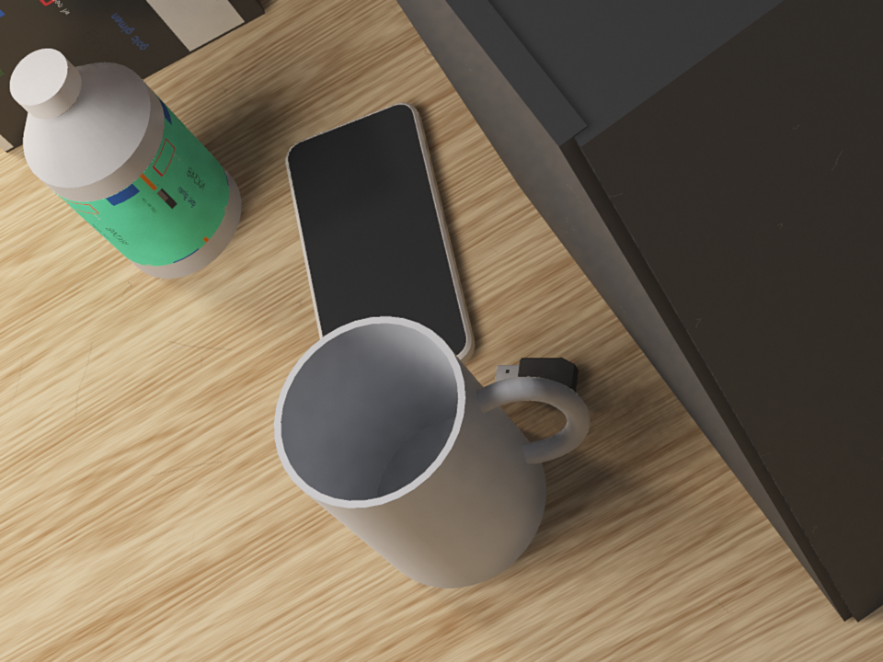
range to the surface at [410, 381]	0.879 meters
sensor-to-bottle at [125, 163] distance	0.923 meters
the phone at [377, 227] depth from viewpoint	0.972 meters
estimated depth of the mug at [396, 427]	0.909 meters
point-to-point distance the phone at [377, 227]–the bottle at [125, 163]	0.130 meters
